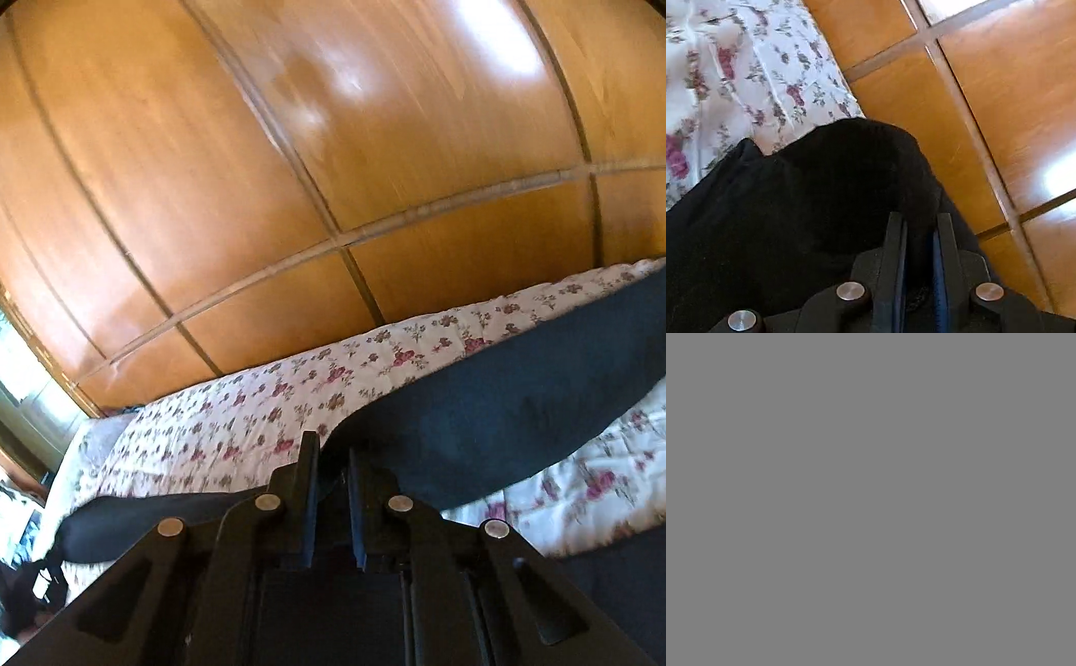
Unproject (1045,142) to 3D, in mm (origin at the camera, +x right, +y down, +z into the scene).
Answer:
(309, -38, 570)

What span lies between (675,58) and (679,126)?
0.165 feet

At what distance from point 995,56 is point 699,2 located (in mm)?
455

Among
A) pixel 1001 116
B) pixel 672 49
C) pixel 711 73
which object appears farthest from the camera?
pixel 1001 116

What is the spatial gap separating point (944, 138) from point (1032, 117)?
0.16 metres

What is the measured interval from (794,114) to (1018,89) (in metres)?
0.39

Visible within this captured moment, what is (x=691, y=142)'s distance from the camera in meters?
0.20

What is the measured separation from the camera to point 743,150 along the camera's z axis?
0.24 meters

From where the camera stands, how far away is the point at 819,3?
0.55 metres

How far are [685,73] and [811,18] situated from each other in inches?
13.29

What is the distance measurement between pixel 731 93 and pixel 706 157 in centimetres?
7.7

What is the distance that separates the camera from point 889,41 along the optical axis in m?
0.56

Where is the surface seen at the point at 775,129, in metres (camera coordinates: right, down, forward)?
(-0.087, -0.032, 0.312)

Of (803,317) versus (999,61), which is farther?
(999,61)

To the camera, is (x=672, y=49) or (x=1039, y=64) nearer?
(x=672, y=49)

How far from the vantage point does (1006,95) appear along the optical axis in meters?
0.55

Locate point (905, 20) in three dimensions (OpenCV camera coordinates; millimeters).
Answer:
(52, -237, 538)

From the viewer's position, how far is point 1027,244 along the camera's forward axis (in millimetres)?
652

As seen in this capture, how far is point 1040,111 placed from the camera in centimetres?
55.1

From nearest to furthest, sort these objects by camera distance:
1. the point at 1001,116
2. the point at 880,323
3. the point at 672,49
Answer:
the point at 880,323
the point at 672,49
the point at 1001,116

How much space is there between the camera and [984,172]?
24.04 inches

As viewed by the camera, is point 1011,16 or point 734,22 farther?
point 1011,16

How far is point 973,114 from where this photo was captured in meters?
0.57
